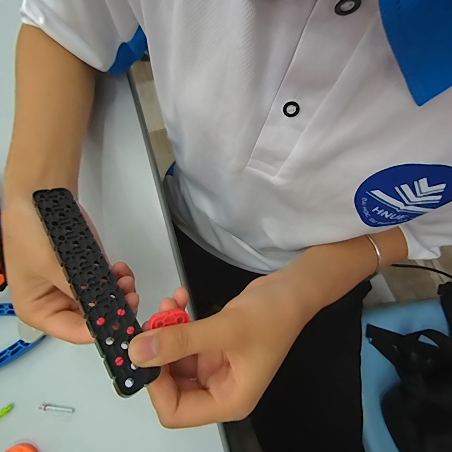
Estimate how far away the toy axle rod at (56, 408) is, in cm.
24.4
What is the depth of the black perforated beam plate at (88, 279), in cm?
17.9
